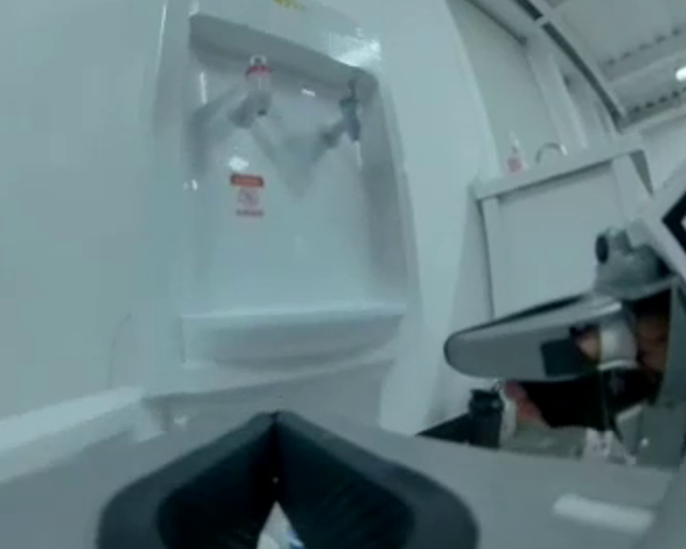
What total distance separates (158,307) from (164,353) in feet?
0.106

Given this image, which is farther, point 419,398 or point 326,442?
point 419,398

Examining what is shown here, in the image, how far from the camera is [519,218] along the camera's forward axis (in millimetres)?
936

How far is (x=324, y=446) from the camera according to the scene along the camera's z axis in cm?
8.4

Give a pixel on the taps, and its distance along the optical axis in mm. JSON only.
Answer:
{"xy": [258, 88], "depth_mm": 248}

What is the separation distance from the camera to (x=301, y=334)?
23.2cm

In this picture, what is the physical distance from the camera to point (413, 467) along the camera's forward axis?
2.94 inches

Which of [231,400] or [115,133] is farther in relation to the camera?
[115,133]

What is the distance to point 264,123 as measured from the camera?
29.1 centimetres

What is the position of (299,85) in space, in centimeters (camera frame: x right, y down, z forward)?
(-4.1, -21.8, 32.6)

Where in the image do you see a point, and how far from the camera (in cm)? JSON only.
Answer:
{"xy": [274, 425], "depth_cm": 10.0}

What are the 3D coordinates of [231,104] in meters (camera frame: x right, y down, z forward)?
(-0.103, -0.168, 0.268)

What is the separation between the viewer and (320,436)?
0.299 ft

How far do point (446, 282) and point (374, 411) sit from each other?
60.1cm

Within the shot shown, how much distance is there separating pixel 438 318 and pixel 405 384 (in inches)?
8.05

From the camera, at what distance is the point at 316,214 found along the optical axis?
0.320 m

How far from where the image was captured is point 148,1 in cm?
50.0

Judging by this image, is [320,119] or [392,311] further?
[320,119]

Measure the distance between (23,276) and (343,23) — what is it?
637mm
